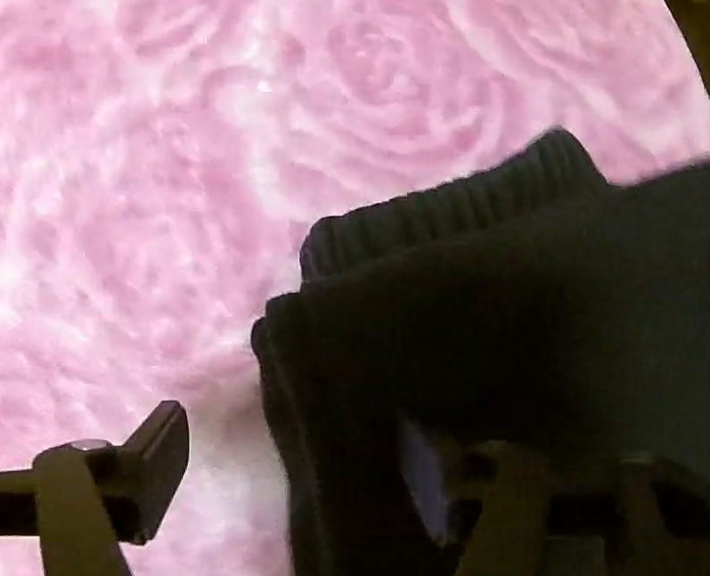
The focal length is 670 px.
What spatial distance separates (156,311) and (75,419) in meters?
0.051

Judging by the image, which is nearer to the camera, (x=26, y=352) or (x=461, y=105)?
(x=26, y=352)

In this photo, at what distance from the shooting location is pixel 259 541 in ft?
0.732

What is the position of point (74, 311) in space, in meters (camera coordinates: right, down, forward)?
(-0.105, 0.009, 0.234)

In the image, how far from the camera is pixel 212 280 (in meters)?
0.245

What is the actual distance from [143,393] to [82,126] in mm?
115

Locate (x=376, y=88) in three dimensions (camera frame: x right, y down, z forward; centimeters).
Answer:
(1.0, -8.6, 28.1)

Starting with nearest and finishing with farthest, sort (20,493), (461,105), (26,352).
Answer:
(20,493) < (26,352) < (461,105)

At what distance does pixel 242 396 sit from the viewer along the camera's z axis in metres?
0.235

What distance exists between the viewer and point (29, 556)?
8.02 inches

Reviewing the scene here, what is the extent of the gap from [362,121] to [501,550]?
0.224 m

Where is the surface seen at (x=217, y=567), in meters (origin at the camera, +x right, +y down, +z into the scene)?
(-0.047, 0.100, 0.218)

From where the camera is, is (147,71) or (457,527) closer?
(457,527)

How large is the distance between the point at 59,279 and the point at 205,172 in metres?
0.071

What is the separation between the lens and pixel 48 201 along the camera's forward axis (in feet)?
0.799

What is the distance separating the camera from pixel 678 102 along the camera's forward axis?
1.019ft

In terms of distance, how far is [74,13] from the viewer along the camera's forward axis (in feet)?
0.890

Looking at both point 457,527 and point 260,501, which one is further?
point 260,501

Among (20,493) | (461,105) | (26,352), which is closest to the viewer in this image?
(20,493)

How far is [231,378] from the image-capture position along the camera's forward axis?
236 mm

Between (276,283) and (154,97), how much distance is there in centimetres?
9.7

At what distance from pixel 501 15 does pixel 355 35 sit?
0.257 ft

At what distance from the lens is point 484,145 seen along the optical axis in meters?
0.280
